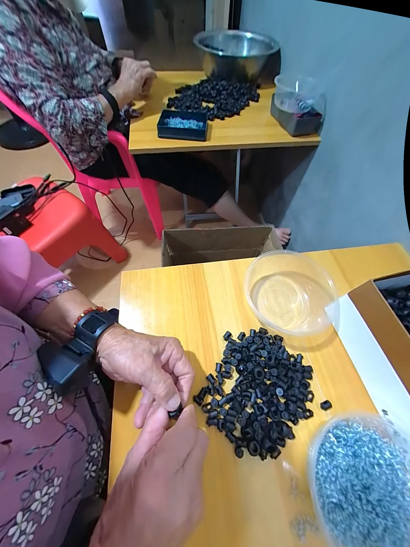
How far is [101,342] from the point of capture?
0.24m

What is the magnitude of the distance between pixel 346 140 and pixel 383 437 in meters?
0.67

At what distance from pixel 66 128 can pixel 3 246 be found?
1.502 ft

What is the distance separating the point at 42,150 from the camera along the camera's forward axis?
1454 millimetres

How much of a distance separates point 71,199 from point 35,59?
1.174 ft

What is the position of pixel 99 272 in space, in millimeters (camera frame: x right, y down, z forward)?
(-504, -5, 948)

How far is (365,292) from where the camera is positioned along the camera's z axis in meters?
0.28

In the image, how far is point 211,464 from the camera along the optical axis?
9.80 inches

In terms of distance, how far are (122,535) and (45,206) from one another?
845 millimetres

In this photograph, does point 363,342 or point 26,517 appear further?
point 363,342

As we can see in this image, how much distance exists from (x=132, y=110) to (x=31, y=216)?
1.645 feet

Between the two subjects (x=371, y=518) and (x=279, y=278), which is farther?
(x=279, y=278)

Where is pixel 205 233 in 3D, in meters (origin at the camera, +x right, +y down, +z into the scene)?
(0.001, -0.148, 0.733)

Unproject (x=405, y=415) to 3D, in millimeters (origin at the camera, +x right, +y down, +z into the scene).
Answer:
(262, 185, 260)

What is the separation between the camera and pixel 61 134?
0.53m

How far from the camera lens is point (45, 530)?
206 millimetres

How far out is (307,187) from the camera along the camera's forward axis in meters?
0.74

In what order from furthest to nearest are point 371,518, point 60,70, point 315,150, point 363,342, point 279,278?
1. point 315,150
2. point 60,70
3. point 279,278
4. point 363,342
5. point 371,518

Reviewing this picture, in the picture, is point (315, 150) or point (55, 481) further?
point (315, 150)

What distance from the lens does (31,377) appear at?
0.680 ft

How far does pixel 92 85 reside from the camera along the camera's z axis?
0.58 m

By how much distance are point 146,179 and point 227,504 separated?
0.90 metres

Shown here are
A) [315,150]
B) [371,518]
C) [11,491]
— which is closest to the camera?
[11,491]
